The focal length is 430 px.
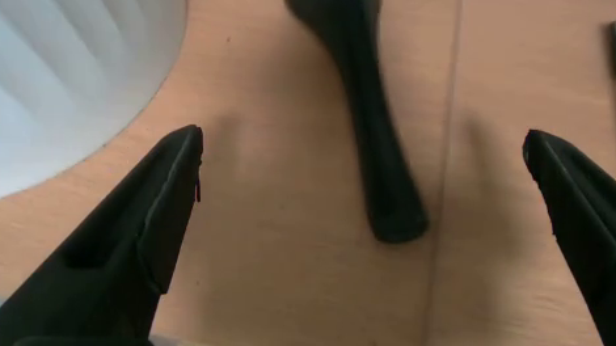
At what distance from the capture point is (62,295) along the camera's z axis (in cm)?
7.2

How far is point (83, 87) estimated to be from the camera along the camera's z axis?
16.2cm

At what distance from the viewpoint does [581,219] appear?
92 mm

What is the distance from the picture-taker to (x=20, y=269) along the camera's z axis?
7.61 inches

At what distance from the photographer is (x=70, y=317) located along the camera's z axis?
68 mm

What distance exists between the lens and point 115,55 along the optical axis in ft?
0.554
